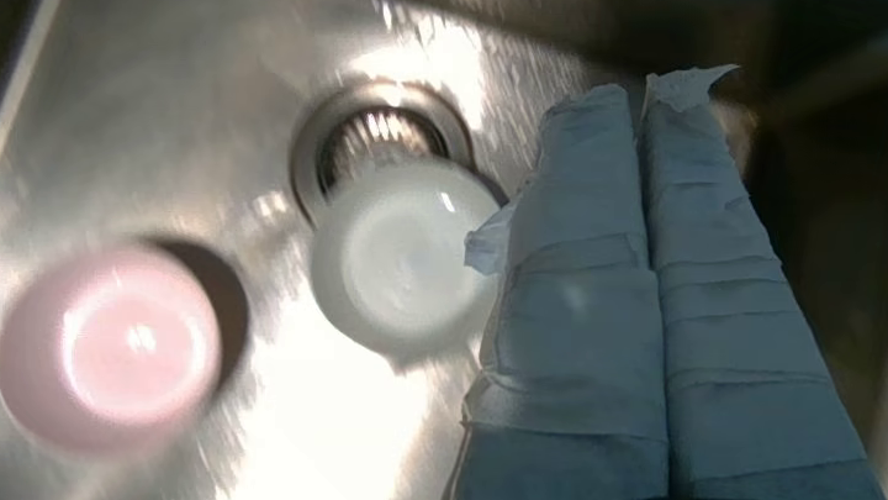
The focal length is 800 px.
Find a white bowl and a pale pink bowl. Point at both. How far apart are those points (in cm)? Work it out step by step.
White bowl: at (397, 257), depth: about 51.2 cm
Pale pink bowl: at (110, 347), depth: about 49.3 cm
Difference in the image plane: about 18.2 cm
Depth difference = 51.2 - 49.3 = 1.9 cm
Total distance = sqrt(difference in the image plane^2 + depth difference^2) = sqrt(18.2^2 + 1.9^2) = 18.3 cm
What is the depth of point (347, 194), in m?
0.50
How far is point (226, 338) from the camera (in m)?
0.50
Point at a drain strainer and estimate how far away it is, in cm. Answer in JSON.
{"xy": [378, 136], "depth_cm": 52.1}
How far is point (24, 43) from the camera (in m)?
0.50
